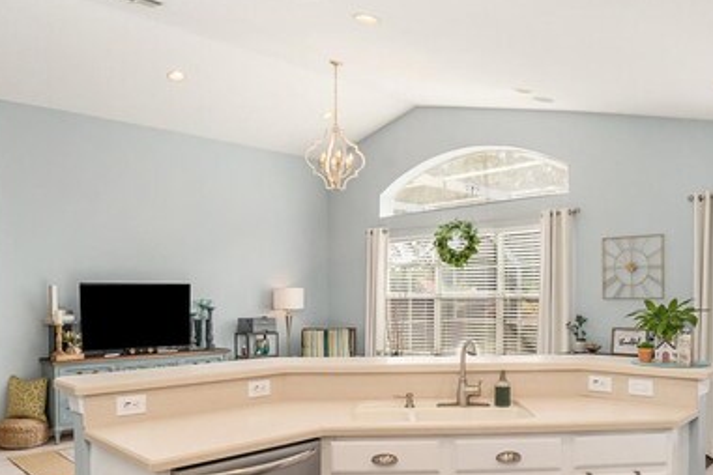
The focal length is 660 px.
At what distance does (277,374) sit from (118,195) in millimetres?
4513

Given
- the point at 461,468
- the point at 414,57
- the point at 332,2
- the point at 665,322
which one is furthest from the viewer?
the point at 414,57

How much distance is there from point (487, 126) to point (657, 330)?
443 cm

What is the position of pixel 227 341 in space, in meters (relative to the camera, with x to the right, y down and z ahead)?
(-1.51, 1.23, 7.85)

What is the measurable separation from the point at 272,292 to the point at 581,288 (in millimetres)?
3733

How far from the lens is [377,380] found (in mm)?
3235

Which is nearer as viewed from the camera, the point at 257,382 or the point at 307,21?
the point at 257,382

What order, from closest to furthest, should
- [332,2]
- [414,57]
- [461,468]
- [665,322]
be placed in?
[461,468], [665,322], [332,2], [414,57]

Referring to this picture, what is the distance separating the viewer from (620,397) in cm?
307

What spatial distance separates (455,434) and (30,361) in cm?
524

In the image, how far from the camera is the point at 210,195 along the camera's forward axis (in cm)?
778

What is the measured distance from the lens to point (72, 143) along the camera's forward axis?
22.4 feet

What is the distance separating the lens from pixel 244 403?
3110 mm

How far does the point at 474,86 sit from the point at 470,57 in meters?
1.18

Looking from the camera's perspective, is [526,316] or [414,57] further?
[526,316]

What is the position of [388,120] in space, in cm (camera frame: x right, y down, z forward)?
(40, -139, 811)

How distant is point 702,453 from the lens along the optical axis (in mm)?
2845

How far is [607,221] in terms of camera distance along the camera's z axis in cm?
612

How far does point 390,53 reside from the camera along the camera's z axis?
16.6ft

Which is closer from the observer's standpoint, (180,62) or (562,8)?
(562,8)

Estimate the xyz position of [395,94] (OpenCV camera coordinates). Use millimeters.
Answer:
(435, -1512, 7222)

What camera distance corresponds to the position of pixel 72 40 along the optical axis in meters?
5.63

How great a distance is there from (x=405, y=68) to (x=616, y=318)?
117 inches
